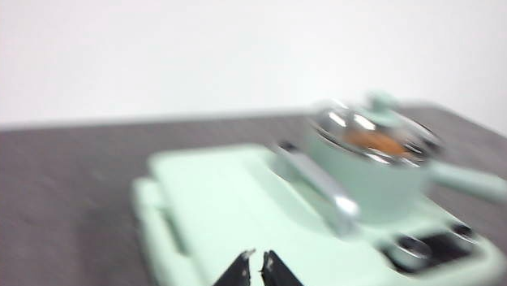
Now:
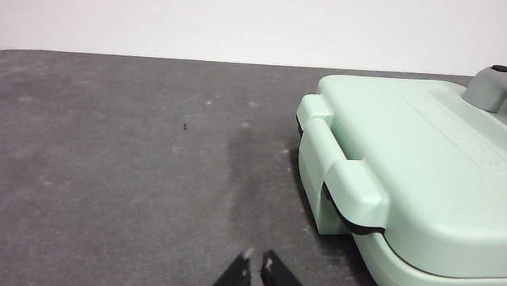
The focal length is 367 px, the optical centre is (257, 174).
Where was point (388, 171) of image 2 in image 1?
[208, 267]
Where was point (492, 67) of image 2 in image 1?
[283, 147]
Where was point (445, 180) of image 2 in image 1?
hidden
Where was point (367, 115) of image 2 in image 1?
[193, 205]
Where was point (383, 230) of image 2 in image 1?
out of view
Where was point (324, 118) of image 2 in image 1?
[159, 209]
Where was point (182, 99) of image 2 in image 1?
[17, 184]
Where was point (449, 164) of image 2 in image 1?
[253, 247]
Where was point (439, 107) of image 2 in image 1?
[250, 183]
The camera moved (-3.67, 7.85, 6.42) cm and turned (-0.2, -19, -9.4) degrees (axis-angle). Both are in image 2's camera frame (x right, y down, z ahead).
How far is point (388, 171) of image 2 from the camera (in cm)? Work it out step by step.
In image 1: (208, 267)
Lens distortion: small
Without the rotation = (208, 267) rotated by (0.2, 19, 9.4) degrees = (316, 267)
Shift in y = 267 − 171 = 96 px
Pixels from centre = 267 − 174 = 93 px
Depth = (focal length × move down − pixels from centre × move ahead) ÷ shift = (367 × 7.85 − 93 × 6.42) ÷ 96 = (2880.95 − 597.06) ÷ 96 = 2283.89 ÷ 96 = 23.8 cm
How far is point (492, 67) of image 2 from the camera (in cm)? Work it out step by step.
In image 1: (283, 147)
Lens distortion: small
Without the rotation = (283, 147) rotated by (0.2, 19, 9.4) degrees = (417, 159)
Shift in y = 159 − 67 = 92 px
Pixels from centre = 159 − 174 = -15 px
Depth = (focal length × move down − pixels from centre × move ahead) ÷ shift = (367 × 7.85 − (-15) × 6.42) ÷ 92 = (2880.95 − (-96.3)) ÷ 92 = 2977.25 ÷ 92 = 32.4 cm
